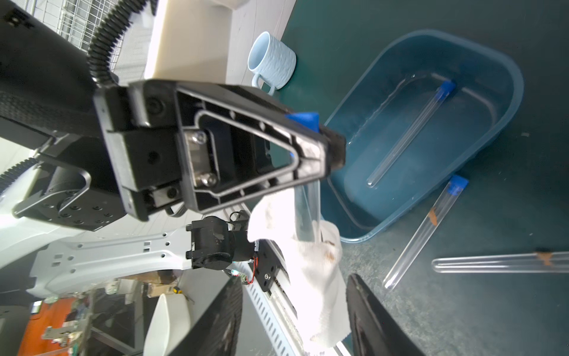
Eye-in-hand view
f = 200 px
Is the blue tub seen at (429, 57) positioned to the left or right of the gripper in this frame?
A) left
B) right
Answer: B) right
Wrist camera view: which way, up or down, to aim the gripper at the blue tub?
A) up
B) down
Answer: A) up
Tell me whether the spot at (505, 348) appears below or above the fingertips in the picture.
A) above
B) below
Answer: B) below
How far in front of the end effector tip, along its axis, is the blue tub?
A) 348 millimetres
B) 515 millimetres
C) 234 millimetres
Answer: C) 234 millimetres
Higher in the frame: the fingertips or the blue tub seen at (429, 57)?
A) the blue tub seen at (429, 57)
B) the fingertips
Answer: A) the blue tub seen at (429, 57)
